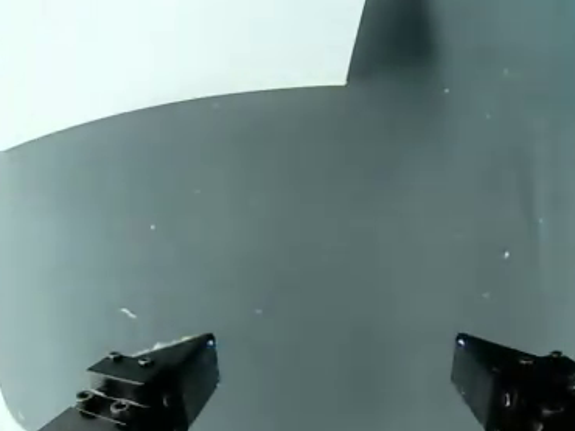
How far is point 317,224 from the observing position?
22.9 cm

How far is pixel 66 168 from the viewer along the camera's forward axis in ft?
0.788

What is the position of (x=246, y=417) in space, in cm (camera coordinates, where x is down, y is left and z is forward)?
(16.2, 3.9, 23.0)

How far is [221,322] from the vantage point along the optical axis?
23.2cm

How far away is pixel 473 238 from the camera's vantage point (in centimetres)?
22.3

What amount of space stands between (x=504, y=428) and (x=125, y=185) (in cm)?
26.8

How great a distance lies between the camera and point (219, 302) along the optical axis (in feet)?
0.761

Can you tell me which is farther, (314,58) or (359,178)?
(359,178)

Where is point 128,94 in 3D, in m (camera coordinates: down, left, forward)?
(-0.088, 0.120, 0.211)

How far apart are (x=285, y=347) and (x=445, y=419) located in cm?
15.7

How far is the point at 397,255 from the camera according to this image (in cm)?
22.6

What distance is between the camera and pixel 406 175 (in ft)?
0.744

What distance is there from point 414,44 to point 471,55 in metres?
0.054

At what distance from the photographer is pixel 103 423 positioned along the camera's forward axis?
0.054 meters

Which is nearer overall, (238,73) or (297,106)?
(238,73)

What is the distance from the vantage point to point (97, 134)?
23.9 cm

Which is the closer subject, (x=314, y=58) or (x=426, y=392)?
(x=314, y=58)

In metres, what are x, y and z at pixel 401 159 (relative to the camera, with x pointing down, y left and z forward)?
(-0.041, -0.082, 0.227)

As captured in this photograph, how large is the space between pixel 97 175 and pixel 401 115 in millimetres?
246

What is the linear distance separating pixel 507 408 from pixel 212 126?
0.237 m

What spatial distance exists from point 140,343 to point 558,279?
36.7cm
